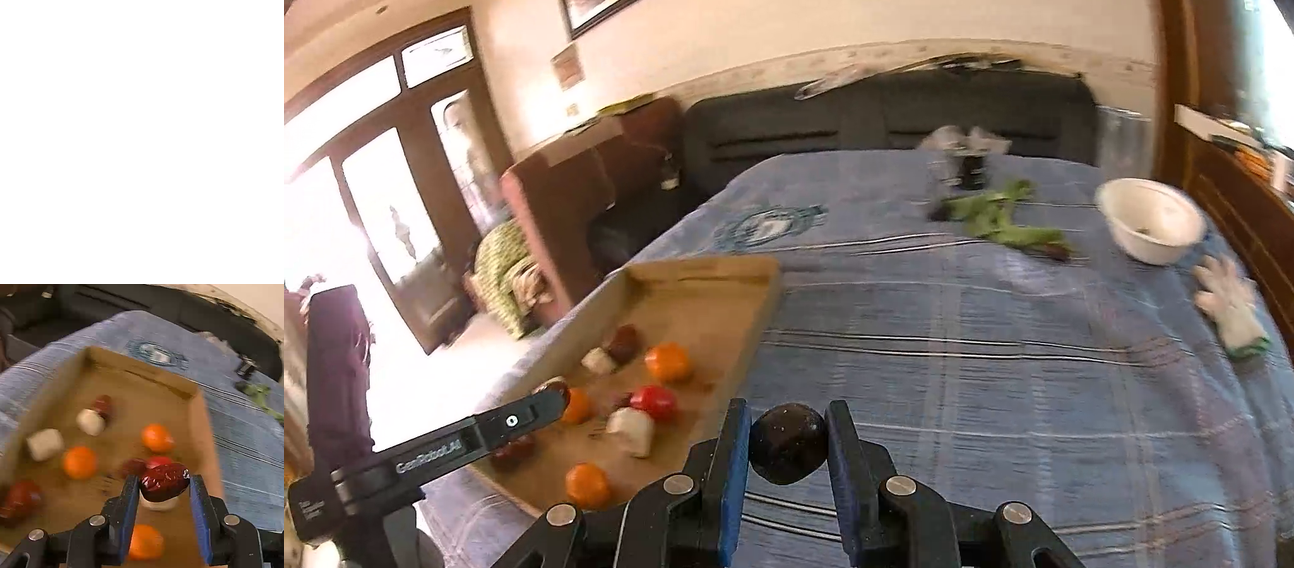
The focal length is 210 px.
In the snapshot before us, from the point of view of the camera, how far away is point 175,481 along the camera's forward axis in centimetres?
11.6

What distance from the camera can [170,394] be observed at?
1.141 feet

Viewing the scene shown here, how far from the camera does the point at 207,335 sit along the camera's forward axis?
1068 mm

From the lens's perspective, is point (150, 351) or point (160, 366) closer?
point (160, 366)

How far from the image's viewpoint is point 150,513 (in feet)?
0.627

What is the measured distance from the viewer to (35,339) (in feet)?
3.284

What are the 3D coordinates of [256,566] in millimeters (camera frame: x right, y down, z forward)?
(34, 44, 46)

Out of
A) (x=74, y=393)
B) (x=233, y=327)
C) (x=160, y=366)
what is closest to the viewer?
(x=74, y=393)

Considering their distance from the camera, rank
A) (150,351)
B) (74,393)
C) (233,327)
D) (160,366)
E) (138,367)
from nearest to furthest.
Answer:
(74,393) → (138,367) → (160,366) → (150,351) → (233,327)

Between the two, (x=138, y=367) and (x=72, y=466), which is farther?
(x=138, y=367)

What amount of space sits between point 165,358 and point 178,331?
264 millimetres

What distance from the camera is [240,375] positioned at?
0.572 meters

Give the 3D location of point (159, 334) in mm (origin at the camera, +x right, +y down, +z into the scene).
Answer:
(48, -277, 577)

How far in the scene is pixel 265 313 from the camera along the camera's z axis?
123.9 centimetres

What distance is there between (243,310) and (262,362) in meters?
0.453

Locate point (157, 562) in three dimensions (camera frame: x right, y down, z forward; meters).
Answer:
(0.010, 0.123, 0.156)

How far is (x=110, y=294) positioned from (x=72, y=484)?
4.807 feet

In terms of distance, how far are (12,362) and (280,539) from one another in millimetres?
1426

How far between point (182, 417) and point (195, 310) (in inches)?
47.86

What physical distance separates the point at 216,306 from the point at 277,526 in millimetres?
1451

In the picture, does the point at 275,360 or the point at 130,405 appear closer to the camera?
the point at 130,405

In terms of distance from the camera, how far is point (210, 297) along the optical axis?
1263mm

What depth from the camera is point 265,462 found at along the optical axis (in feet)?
1.059
